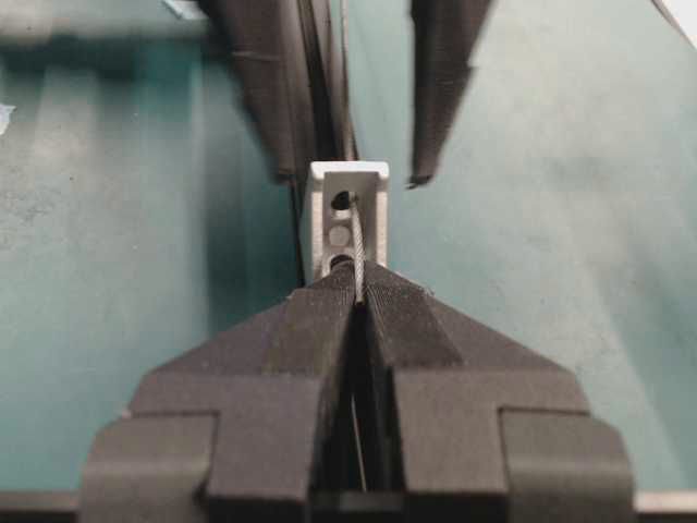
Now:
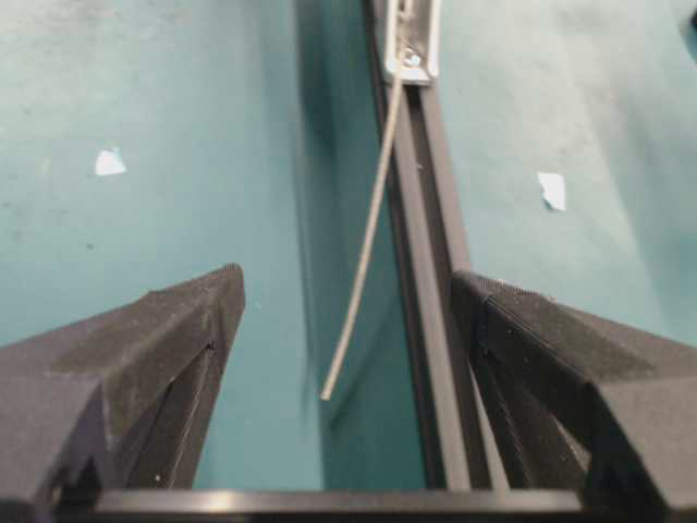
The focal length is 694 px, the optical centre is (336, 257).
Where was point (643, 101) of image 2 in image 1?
[675, 281]
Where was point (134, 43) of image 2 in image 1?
out of view
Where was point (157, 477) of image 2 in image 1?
on the gripper
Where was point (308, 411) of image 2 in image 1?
out of view
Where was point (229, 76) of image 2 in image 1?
[104, 296]
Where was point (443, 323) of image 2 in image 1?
out of view
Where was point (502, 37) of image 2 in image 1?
[482, 205]
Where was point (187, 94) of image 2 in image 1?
[41, 329]
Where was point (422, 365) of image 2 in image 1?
out of view
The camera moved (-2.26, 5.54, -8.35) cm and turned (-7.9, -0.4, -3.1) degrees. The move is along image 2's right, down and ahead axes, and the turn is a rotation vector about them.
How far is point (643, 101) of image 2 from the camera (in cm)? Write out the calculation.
Same point in image 1: (675, 281)
Lens distortion: small
With the camera's turn undone = (675, 281) rotated by (7.9, 0.4, 3.1) degrees = (683, 204)
Disparity in y = 204 − 101 = 103 px
Pixels from centre = 204 − 257 = -53 px
Depth = (focal length × move down − pixels from centre × move ahead) / disparity = (694 × 5.54 − (-53) × (-8.35)) / 103 = (3844.76 − 442.55) / 103 = 3402.21 / 103 = 33.0 cm
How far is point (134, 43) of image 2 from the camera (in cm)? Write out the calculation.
Same point in image 1: out of view, so can't triangulate
Estimated depth ≈ 29.2 cm
